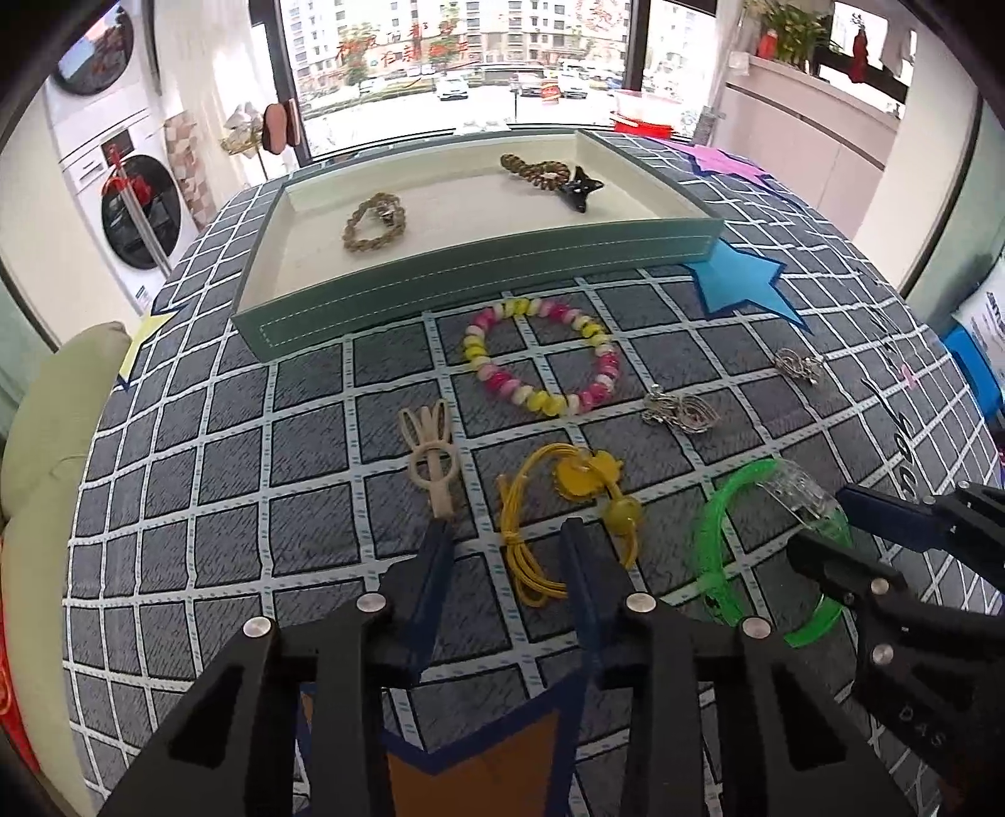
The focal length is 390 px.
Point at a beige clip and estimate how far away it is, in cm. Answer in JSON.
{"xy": [429, 453], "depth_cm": 14.2}
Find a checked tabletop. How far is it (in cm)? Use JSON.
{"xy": [207, 464], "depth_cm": 14.3}
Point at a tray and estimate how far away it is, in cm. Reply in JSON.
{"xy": [478, 276], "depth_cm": 18.0}
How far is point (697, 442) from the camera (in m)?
0.15
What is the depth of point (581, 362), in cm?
16.9
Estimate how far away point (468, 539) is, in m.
0.13
